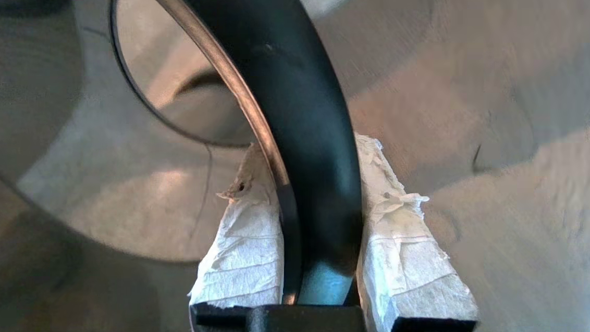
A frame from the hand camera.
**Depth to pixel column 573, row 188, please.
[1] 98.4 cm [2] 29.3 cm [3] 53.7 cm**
[3]

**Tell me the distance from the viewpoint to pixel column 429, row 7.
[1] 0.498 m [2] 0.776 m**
[1]

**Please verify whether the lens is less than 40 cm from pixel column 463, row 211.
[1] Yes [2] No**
[2]

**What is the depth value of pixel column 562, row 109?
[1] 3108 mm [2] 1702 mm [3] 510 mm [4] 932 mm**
[3]

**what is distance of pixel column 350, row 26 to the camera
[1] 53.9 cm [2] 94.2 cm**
[1]

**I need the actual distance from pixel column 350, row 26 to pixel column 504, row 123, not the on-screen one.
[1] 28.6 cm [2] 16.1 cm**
[1]

